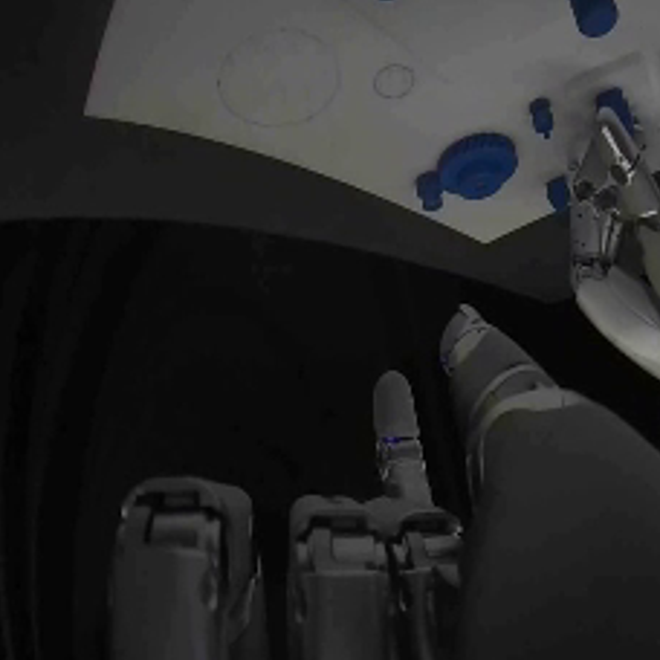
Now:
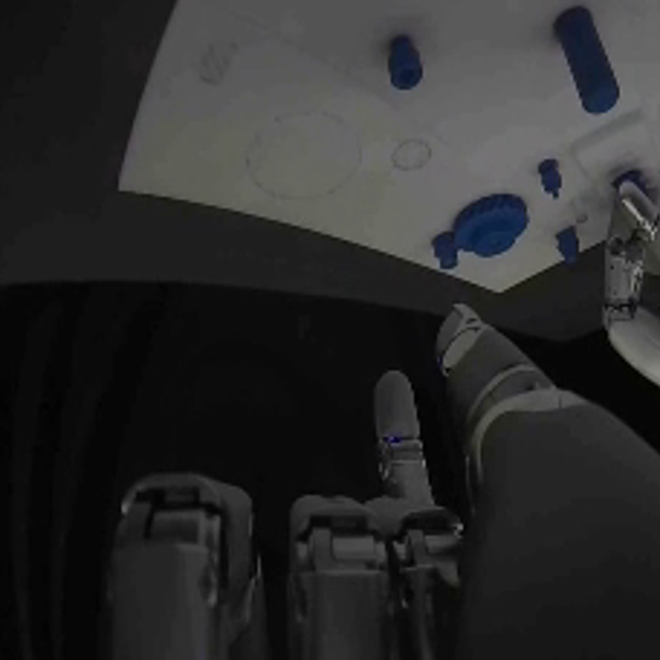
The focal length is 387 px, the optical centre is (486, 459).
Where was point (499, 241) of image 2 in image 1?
[485, 184]
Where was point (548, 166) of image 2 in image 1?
[540, 105]
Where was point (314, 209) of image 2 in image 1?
[290, 139]
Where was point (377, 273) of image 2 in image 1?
[357, 214]
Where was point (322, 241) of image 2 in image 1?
[299, 176]
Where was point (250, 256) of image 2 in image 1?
[223, 190]
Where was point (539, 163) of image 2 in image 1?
[531, 101]
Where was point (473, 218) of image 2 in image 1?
[458, 157]
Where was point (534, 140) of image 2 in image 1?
[525, 74]
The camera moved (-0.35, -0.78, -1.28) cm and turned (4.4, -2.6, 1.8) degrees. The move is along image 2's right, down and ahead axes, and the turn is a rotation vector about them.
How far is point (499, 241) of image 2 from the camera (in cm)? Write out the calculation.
Match in image 1: (485, 184)
Lens distortion: too large to triangulate
Depth by eye ≈ 30.0 cm
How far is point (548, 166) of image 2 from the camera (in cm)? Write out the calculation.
Match in image 1: (540, 105)
Lens distortion: too large to triangulate
Depth by eye ≈ 23.9 cm
